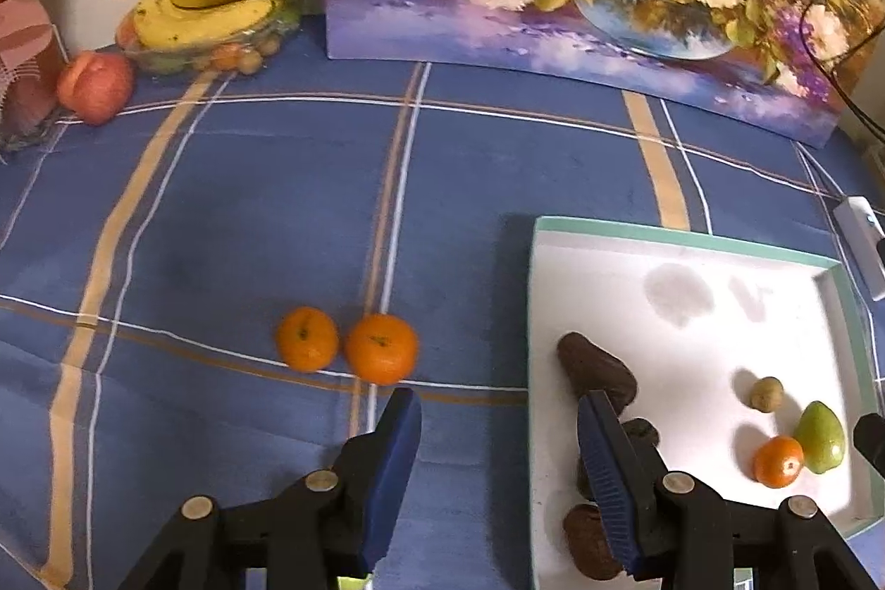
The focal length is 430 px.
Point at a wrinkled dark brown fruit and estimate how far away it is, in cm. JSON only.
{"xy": [587, 544], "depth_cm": 18.3}
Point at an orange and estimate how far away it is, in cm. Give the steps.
Pixel: (380, 349)
Edge pixels: (346, 338), (416, 359)
Size in pixels = sqrt((416 - 346)^2 + (359 - 338)^2) = 73 px
Real size ≈ 3.8 cm
Distance = focal length * real size / size in pixels = 430 * 3.8 / 73 = 22.4 cm
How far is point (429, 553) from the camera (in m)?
0.194
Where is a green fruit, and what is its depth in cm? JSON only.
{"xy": [818, 433], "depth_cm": 22.0}
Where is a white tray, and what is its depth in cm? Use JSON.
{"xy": [700, 315], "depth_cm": 28.0}
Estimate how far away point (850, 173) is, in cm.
42.3
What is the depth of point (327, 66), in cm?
34.7
